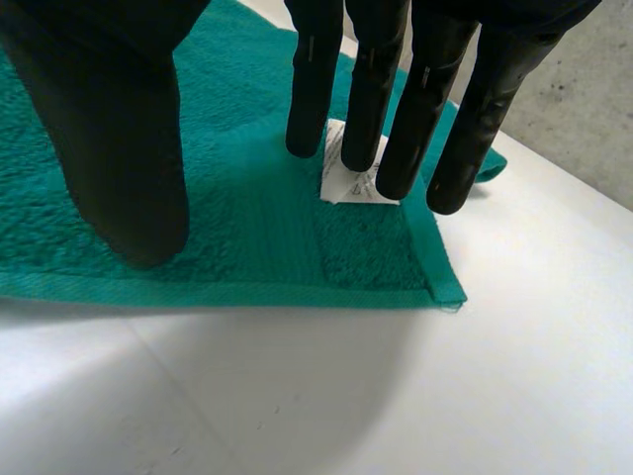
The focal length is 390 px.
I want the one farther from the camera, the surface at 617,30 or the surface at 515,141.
the surface at 515,141
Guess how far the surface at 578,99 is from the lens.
471 mm
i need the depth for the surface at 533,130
509 mm
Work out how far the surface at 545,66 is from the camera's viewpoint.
482 mm
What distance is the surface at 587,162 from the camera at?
483 mm
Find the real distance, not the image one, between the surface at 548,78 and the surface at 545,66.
15 mm
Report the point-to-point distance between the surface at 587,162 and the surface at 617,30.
148 mm
